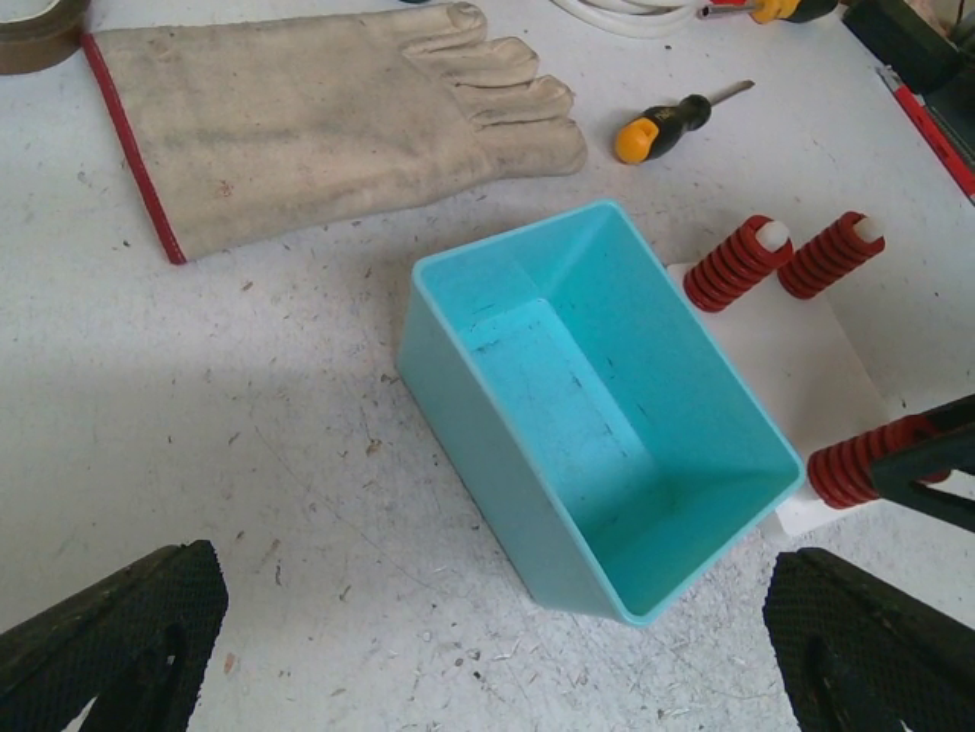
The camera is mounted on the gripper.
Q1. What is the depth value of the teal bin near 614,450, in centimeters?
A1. 29.2 centimeters

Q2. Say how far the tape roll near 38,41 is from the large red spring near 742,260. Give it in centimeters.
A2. 34.2 centimeters

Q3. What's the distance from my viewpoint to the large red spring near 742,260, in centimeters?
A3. 30.8 centimeters

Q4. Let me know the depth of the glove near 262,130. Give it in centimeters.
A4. 27.8 centimeters

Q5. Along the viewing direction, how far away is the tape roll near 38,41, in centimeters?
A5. 25.5 centimeters

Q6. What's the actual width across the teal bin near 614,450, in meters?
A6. 0.120 meters

